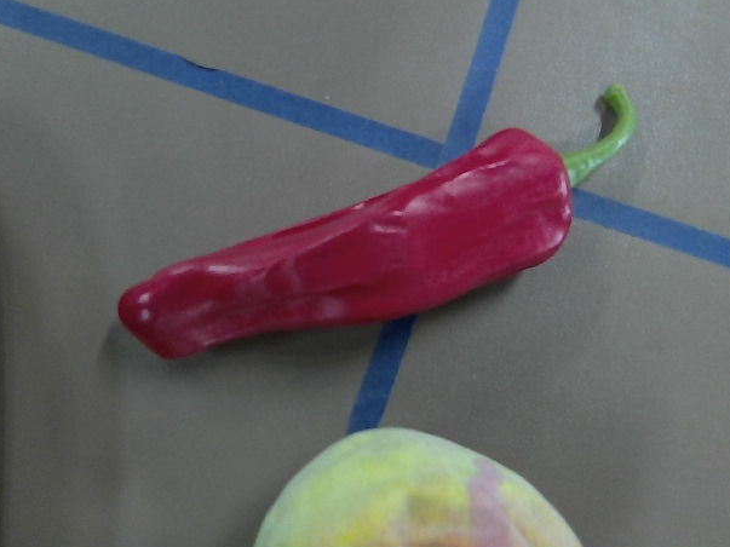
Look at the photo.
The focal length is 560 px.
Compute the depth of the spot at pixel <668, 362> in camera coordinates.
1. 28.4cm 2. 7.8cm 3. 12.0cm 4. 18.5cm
4.
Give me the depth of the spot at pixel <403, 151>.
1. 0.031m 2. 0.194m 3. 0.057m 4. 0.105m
2.
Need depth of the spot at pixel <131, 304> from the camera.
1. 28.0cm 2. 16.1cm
2.
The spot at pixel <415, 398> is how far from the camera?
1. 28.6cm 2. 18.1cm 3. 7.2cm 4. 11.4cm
2.
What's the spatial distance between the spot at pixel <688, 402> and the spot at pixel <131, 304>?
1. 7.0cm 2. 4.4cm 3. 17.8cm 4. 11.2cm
3.
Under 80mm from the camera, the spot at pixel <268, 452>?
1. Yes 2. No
2.
